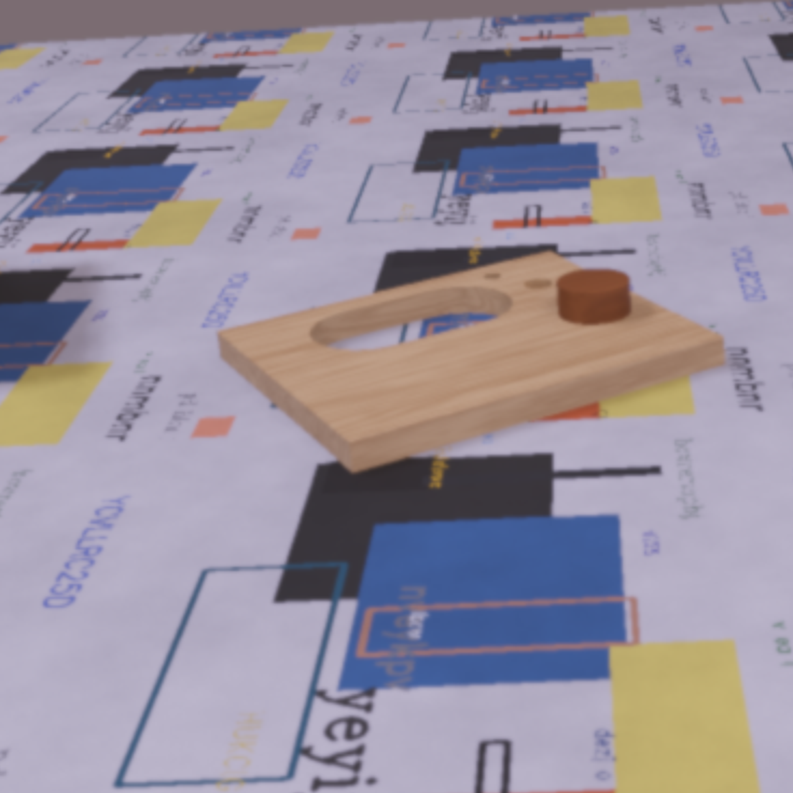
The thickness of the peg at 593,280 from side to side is 2.9cm.
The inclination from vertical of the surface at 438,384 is 90°.
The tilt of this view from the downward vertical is 67°.
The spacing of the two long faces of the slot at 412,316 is 4.7cm.
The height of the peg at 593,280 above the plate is 1.3cm.
